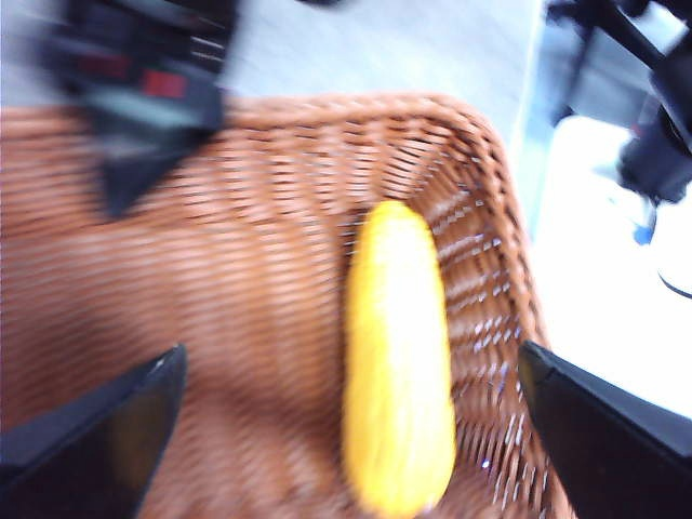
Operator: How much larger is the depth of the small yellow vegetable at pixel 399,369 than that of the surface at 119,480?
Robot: 0.155 m
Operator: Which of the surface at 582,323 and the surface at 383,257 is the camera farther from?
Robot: the surface at 582,323
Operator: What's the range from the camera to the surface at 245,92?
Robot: 0.430 m
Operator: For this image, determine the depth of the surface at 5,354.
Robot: 0.235 m
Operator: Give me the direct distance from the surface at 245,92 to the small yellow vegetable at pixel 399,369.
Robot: 0.297 m
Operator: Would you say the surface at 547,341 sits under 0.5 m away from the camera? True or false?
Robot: true
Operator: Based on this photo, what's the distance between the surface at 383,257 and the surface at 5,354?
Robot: 0.190 m
